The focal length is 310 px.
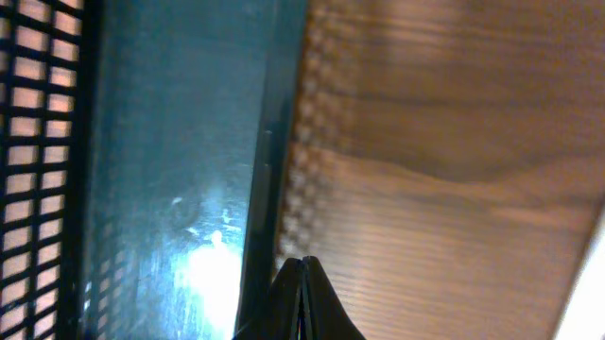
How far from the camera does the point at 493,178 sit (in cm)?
15.3

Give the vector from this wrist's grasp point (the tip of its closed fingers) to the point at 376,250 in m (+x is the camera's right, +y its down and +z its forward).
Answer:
(0.041, 0.008, 0.066)

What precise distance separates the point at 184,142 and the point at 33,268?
0.358 feet

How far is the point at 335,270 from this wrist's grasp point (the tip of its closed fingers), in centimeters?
7.4

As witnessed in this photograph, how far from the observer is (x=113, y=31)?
16.2 cm

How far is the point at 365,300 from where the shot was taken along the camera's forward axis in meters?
0.16

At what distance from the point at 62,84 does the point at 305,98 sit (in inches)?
5.24

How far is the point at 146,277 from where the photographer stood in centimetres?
17.1

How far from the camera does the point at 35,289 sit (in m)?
0.17

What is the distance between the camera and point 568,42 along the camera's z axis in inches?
5.76

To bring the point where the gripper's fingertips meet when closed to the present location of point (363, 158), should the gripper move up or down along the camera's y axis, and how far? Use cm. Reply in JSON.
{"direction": "up", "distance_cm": 4.0}

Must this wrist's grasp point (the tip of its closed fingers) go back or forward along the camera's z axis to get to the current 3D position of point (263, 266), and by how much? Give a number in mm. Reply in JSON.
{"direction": "forward", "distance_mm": 71}

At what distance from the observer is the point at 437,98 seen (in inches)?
6.02

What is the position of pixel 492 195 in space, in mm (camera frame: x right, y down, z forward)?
(98, 14, 154)

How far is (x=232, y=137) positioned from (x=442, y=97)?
10.9cm

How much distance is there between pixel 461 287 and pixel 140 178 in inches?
7.13

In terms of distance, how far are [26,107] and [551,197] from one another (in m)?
0.27

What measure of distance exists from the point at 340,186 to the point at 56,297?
172 mm

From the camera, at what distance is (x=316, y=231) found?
0.16m

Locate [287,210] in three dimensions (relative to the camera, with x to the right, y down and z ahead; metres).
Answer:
(-0.006, 0.022, 0.163)

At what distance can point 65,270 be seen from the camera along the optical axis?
6.78 inches

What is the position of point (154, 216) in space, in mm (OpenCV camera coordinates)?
(-80, 27, 168)
